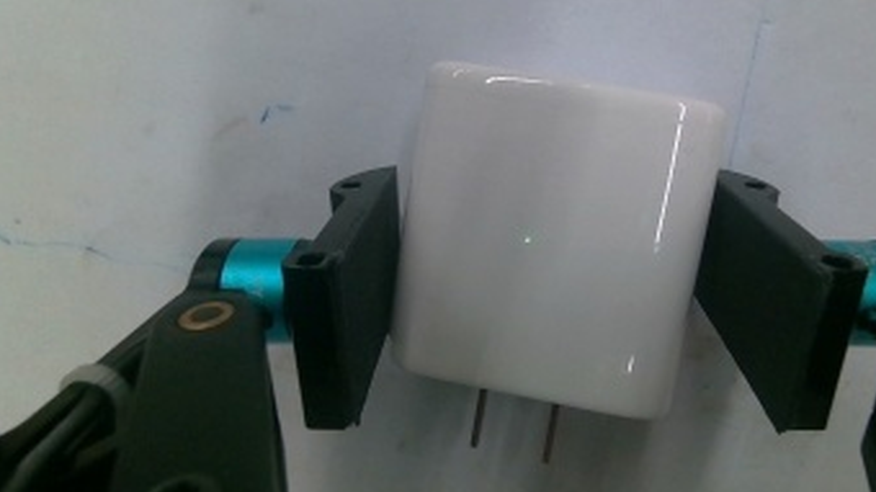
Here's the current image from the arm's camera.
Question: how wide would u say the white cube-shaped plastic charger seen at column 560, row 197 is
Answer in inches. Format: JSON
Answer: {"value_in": 1.7}

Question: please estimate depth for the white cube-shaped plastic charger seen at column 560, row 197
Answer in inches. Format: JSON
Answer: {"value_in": 3.2}

